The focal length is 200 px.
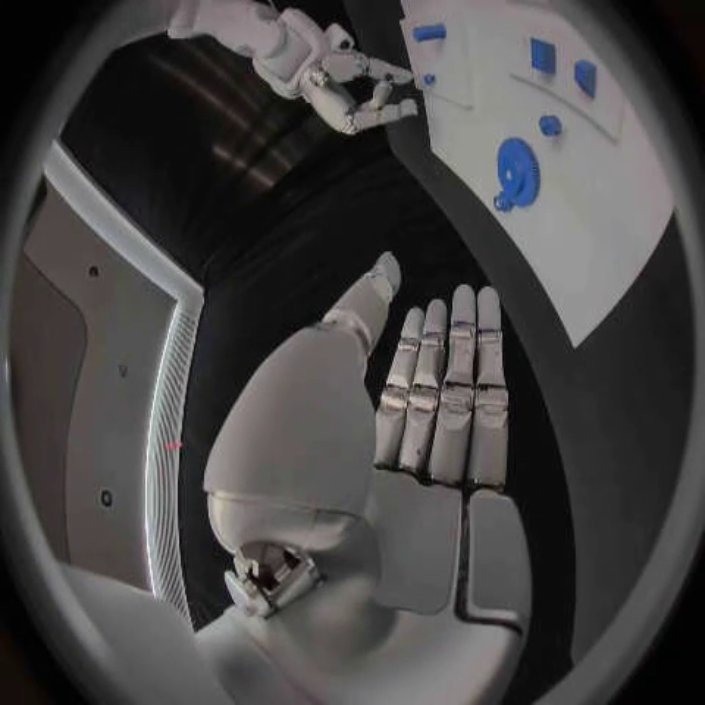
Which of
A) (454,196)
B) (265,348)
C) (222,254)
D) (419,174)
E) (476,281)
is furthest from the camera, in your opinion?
(222,254)

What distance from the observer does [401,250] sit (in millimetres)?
783

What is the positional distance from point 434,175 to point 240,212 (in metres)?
1.368

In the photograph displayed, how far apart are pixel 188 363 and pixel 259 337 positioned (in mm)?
938

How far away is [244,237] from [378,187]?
1.018m

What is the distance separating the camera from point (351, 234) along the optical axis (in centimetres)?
91.7

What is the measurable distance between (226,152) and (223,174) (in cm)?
12.6

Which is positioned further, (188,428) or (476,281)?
(188,428)

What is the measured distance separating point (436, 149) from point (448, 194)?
6.9 cm

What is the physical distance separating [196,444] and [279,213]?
56.36 inches

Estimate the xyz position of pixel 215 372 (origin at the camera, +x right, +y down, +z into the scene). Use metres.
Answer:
(-0.932, 0.103, 1.143)

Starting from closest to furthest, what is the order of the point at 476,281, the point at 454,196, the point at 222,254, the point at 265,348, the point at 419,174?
the point at 454,196 < the point at 419,174 < the point at 476,281 < the point at 265,348 < the point at 222,254

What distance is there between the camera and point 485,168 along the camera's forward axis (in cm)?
17.3

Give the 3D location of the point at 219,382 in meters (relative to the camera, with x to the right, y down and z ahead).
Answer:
(-0.860, 0.151, 1.097)

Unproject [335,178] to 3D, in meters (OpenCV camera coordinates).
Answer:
(-0.122, -0.890, 1.086)

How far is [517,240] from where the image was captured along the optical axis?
186 mm

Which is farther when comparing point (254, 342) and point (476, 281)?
point (254, 342)

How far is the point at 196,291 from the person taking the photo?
4.731 ft

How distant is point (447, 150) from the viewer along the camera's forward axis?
22.9 centimetres

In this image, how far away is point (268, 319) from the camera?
101.5 centimetres

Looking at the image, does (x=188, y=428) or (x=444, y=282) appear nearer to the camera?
(x=444, y=282)

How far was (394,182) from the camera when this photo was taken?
35.55 inches

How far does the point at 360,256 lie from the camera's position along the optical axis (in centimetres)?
86.1
